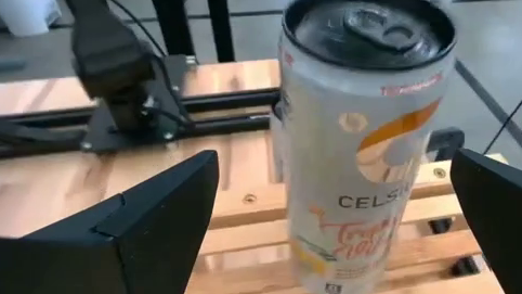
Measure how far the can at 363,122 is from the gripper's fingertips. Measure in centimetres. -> The can at 363,122 is 1.6 centimetres away.
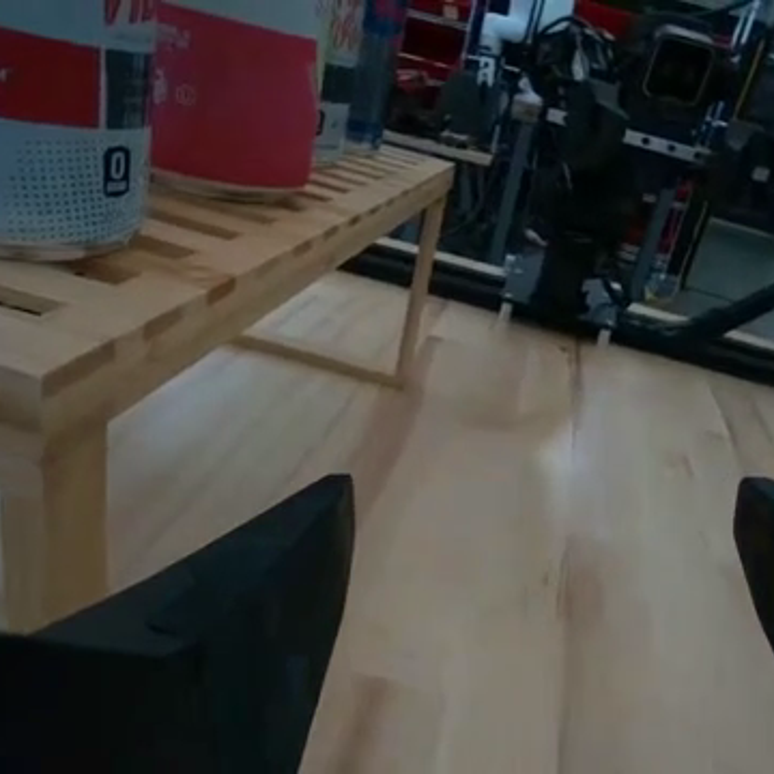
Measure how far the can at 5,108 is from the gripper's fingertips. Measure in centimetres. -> The can at 5,108 is 13.7 centimetres away.
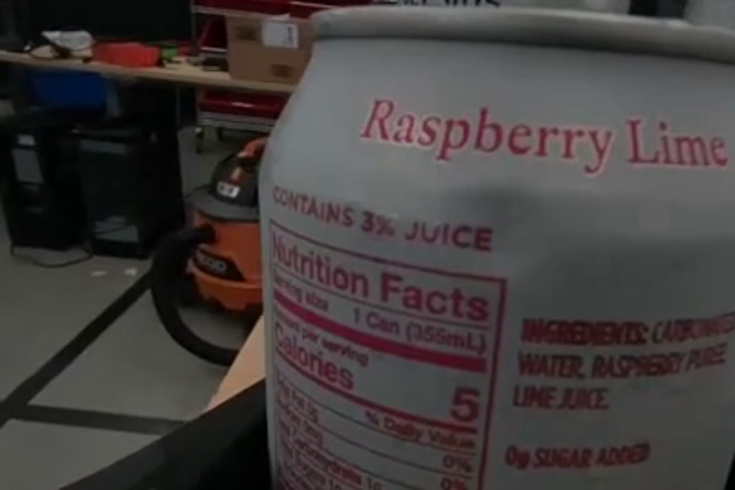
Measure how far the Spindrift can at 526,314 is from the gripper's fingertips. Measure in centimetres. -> The Spindrift can at 526,314 is 6.0 centimetres away.
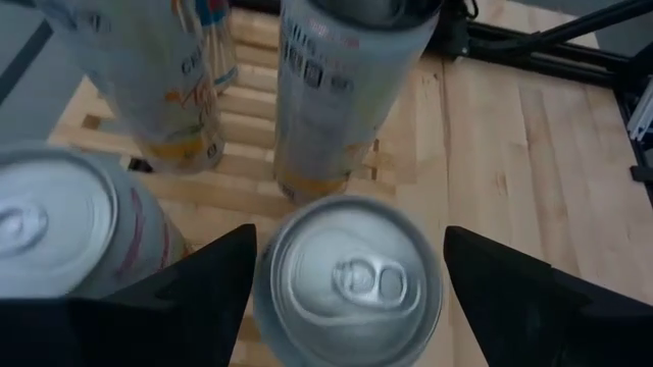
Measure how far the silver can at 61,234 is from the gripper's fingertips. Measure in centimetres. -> The silver can at 61,234 is 8.9 centimetres away.
